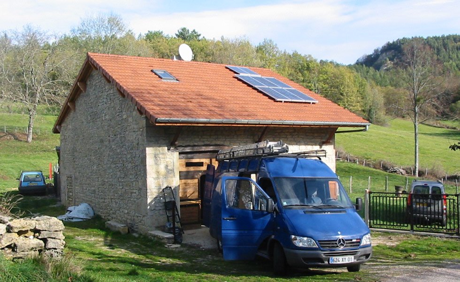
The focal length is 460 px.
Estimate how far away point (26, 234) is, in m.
8.883
